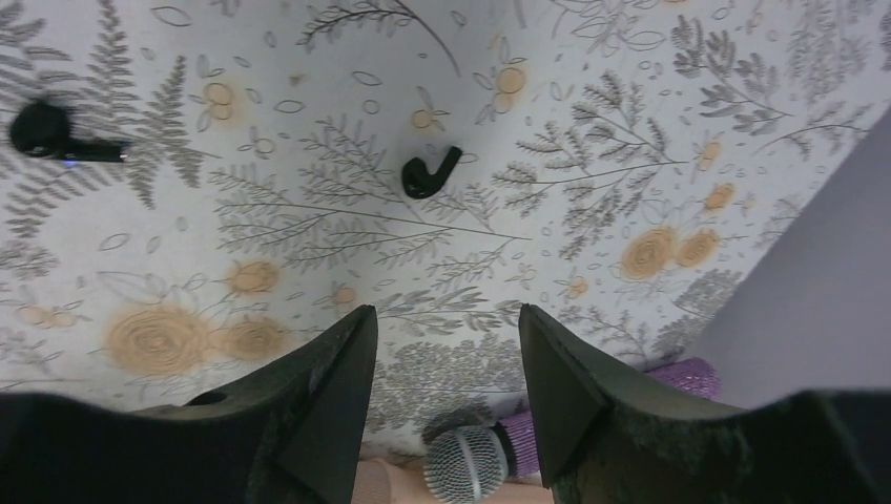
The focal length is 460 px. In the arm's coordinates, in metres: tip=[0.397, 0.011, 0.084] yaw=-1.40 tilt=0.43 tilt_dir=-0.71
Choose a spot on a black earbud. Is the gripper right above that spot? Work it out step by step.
Black earbud: pixel (421, 184)
Spot straight below the gripper: (390, 202)
Gap right in the image ≈ 0.012 m
Gap up in the image ≈ 0.012 m
Image right, in the arm's axes = (cos(yaw), sin(yaw)) = (cos(-1.40), sin(-1.40)) = (0.170, -0.985)
Image up, in the arm's axes = (-sin(yaw), cos(yaw)) = (0.985, 0.170)
Move = gap right * image right + gap up * image up = 0.012 * (0.170, -0.985) + 0.012 * (0.985, 0.170) = (0.014, -0.010) m
Goal = tip + move = (0.397, 0.011) + (0.014, -0.010) = (0.411, 0.001) m
Distance to move = sqrt(0.014^2 + (-0.010)^2) = 0.017 m
Lined up (within 0.02 m)? 0.017 < 0.02, so yes
